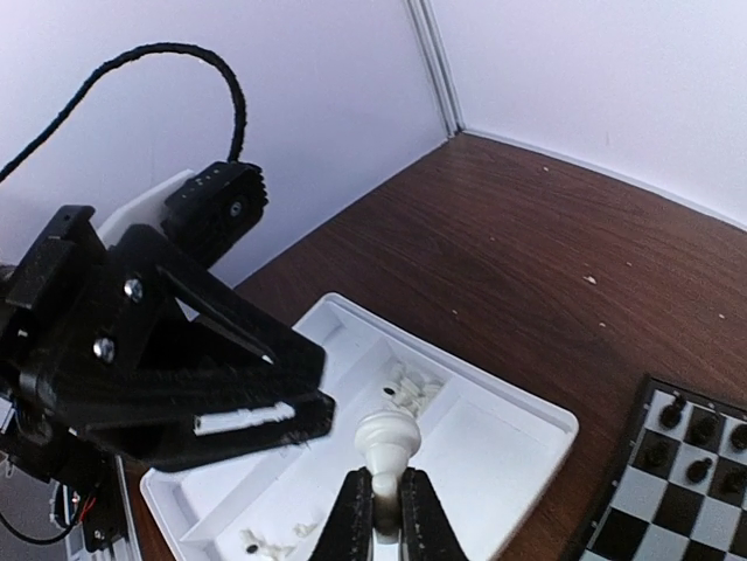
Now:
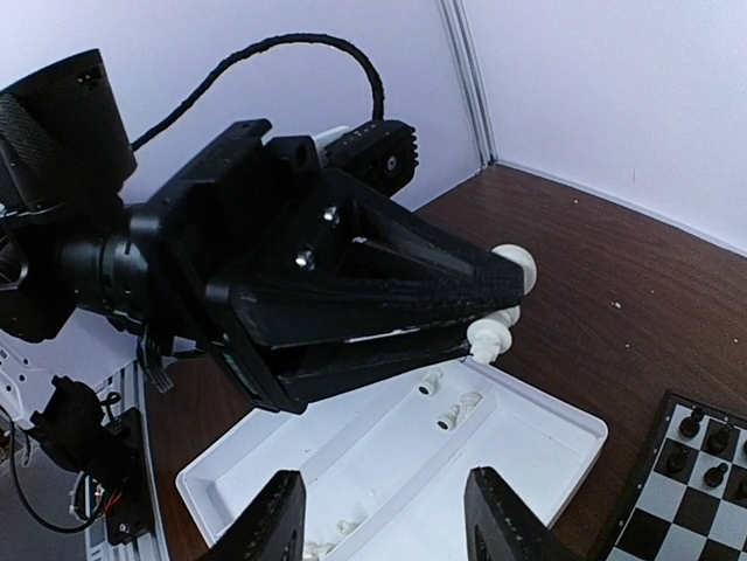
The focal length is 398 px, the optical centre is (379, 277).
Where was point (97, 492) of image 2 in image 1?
[74, 499]
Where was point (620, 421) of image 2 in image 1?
[595, 409]
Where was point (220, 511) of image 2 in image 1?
[185, 513]
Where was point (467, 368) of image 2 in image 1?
[425, 357]
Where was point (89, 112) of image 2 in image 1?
moved
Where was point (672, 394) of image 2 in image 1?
[651, 379]
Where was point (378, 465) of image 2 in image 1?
[337, 463]
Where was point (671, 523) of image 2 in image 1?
[650, 523]
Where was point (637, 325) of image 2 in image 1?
[613, 301]
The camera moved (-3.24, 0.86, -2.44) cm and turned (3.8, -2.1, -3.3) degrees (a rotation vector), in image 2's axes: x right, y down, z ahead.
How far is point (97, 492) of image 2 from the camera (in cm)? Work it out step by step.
In image 1: (74, 499)
Lens distortion: too large to triangulate
Depth ≈ 36.8 cm
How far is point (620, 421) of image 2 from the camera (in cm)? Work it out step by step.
In image 1: (595, 409)
Lens distortion: too large to triangulate
Depth ≈ 27.8 cm
